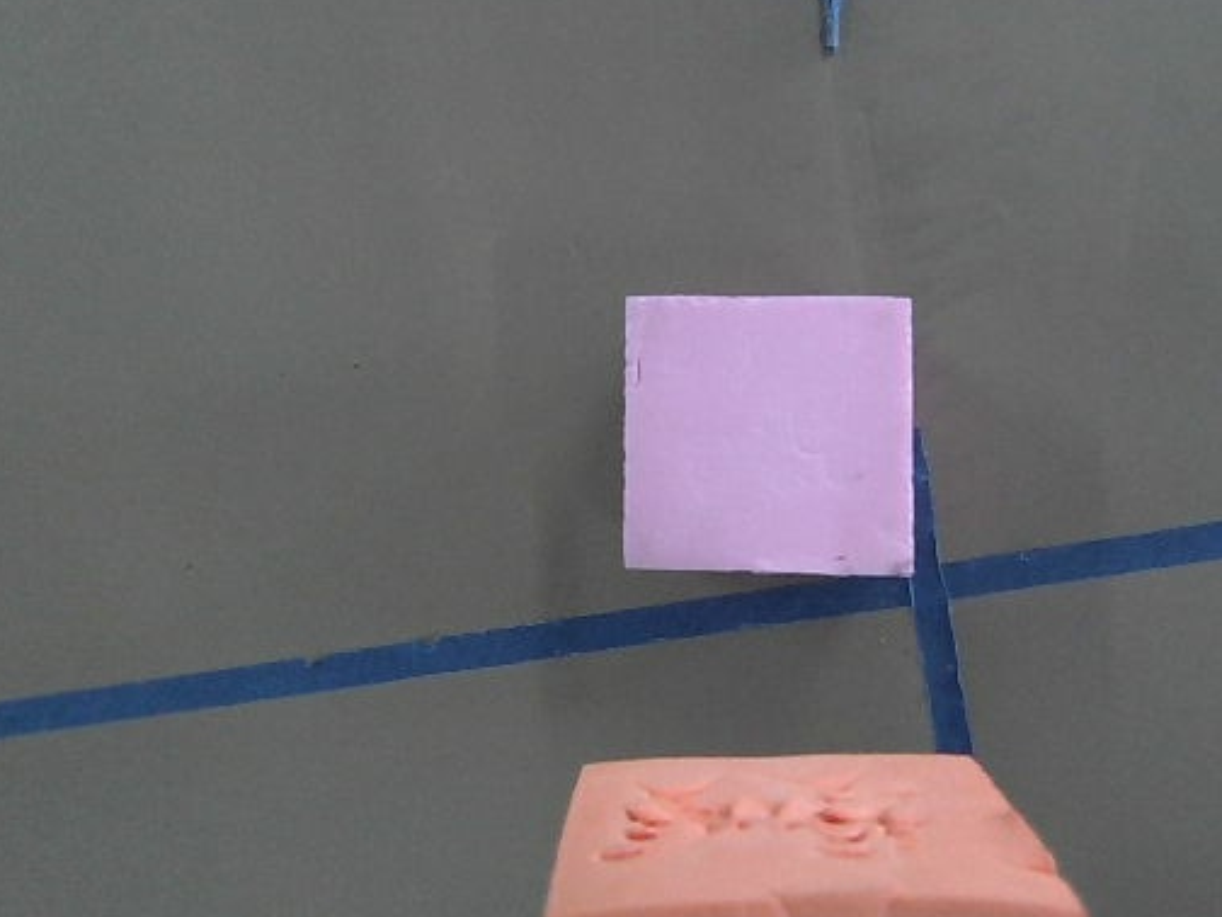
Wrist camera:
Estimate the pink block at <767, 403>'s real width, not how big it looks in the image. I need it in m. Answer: 0.060 metres.
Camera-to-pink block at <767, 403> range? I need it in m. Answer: 0.240 metres.
